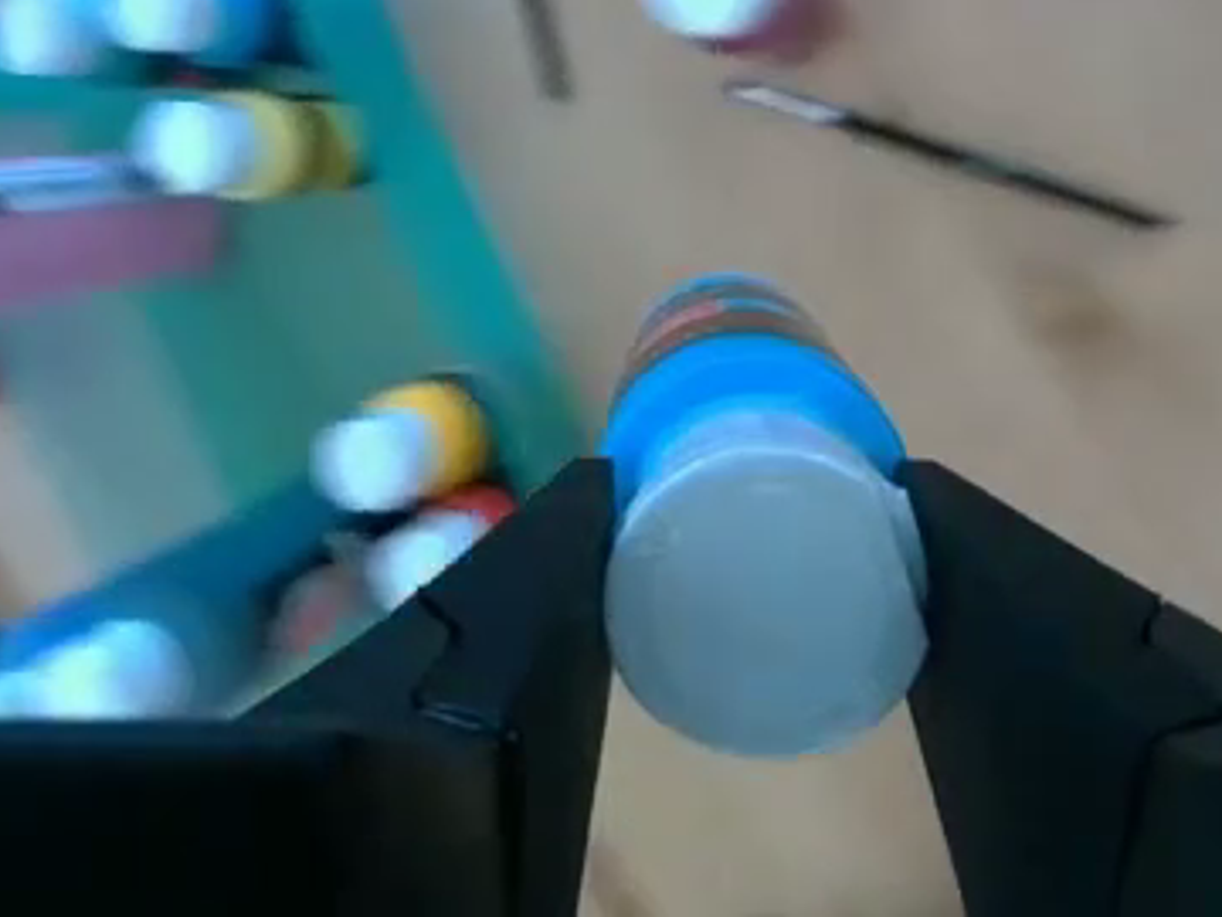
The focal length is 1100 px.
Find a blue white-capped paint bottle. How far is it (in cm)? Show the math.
Location: (745, 429)
Edge pixels: (617, 517), (912, 511)
Apparent span = sqrt((912 - 617)^2 + (517 - 511)^2) = 295 px
True span ≈ 2.4 cm
Distance = focal length * true span / apparent span = 1100 * 2.4 / 295 = 8.9 cm
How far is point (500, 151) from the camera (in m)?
0.393
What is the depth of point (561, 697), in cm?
7.3
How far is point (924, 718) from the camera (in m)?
0.091
